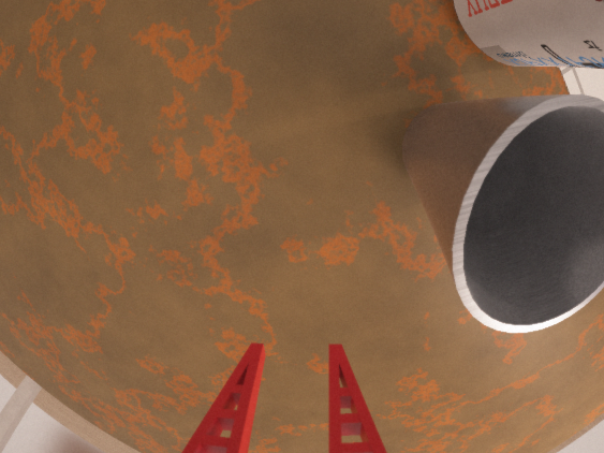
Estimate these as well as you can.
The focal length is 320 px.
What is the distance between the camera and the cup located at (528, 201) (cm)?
12.4

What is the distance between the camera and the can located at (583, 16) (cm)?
5.4

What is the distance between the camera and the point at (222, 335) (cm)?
23.8

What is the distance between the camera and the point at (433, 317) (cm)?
21.8

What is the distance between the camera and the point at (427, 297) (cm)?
21.1

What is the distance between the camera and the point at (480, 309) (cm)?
8.1

